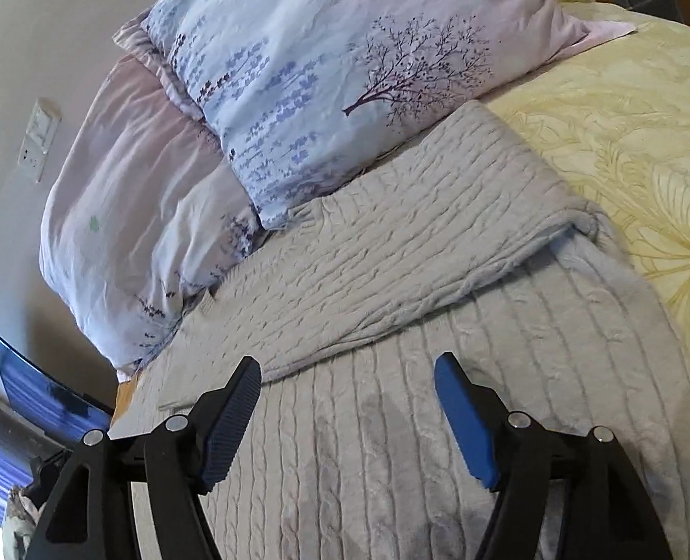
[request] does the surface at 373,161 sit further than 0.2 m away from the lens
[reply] yep
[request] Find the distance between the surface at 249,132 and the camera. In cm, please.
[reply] The depth is 27.1 cm.
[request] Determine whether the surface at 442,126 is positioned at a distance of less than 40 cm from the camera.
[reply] yep
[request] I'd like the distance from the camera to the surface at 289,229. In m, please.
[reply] It's roughly 0.321 m from the lens.
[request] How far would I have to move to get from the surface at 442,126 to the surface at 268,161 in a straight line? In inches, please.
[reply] Roughly 6.5 in.
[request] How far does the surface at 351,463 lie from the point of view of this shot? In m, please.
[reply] 0.123 m or so.
